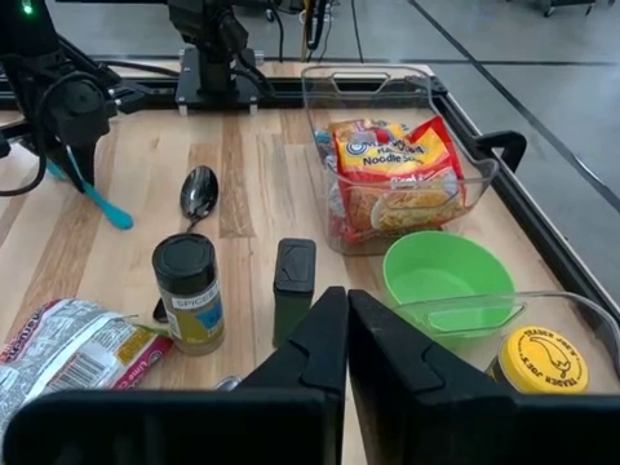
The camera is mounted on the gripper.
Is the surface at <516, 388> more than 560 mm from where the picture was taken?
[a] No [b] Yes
a
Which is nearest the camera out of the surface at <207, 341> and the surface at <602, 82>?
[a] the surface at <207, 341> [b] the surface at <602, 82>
a
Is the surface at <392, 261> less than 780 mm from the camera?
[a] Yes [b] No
a
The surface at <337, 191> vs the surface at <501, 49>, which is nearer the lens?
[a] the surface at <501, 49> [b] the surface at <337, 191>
b
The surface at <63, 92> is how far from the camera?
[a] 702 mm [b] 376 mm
b
